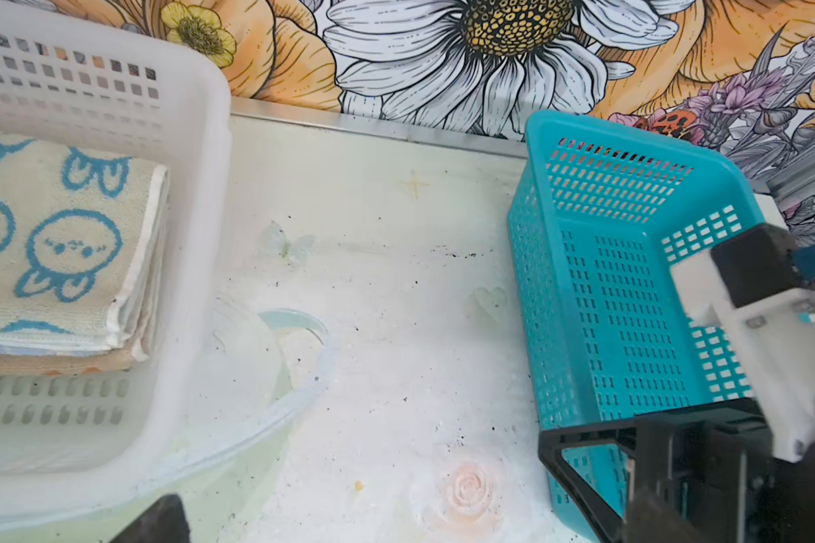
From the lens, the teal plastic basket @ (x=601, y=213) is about fifty centimetres away.
